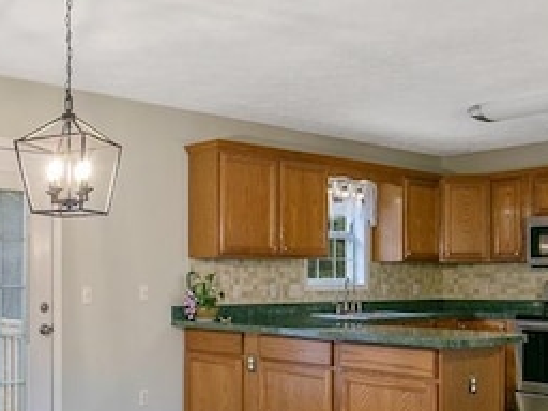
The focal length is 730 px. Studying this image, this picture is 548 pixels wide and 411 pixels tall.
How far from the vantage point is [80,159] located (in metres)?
2.98

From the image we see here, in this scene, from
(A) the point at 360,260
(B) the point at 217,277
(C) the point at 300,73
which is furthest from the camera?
(A) the point at 360,260

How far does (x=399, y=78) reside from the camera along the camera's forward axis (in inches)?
192

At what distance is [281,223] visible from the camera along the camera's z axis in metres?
5.67

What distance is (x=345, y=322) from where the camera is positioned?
19.6 feet

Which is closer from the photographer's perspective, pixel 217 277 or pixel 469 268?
pixel 217 277

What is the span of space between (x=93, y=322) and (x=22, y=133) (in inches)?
51.4

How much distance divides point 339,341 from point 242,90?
1.78 metres

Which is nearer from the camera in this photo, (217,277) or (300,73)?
(300,73)

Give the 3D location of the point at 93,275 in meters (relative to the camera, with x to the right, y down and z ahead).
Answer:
(-1.19, 0.46, 4.70)

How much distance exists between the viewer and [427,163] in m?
7.80

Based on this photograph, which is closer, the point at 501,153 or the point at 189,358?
the point at 189,358

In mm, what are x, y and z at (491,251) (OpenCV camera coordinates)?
(1928, 451, 7344)

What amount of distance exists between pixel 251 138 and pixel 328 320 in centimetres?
159

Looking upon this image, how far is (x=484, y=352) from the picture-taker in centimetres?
423

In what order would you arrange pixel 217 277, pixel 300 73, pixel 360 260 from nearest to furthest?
pixel 300 73, pixel 217 277, pixel 360 260

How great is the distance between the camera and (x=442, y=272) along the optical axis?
7.99 m

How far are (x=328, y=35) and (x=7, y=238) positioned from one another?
2166mm

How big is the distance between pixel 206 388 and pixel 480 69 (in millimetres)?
2657

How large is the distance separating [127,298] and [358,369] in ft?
5.27

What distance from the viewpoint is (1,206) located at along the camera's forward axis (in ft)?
14.0

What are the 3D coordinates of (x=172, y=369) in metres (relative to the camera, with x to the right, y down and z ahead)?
(-0.73, 1.18, 5.18)

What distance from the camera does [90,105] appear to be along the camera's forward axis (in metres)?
4.80
